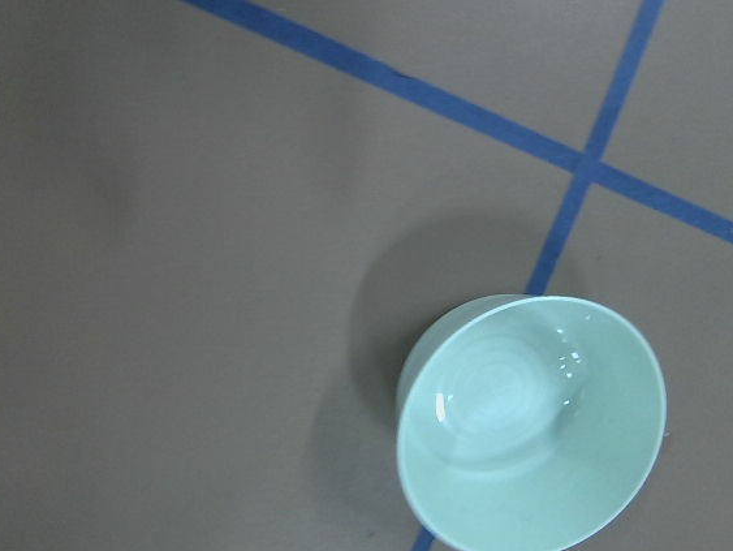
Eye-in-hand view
the surface at column 168, row 185 depth from viewpoint	24 centimetres.
depth reading for the surface at column 469, row 279	27 centimetres.
camera-nearest of the surface at column 685, row 315 and the surface at column 225, row 227	The surface at column 225, row 227.
depth reading for the surface at column 107, row 280	25 centimetres.
camera range to the surface at column 152, row 486	27 centimetres.
true distance the surface at column 107, row 280 to the surface at column 469, row 279	15 centimetres.
the surface at column 535, row 502 depth (from camera)	28 centimetres.
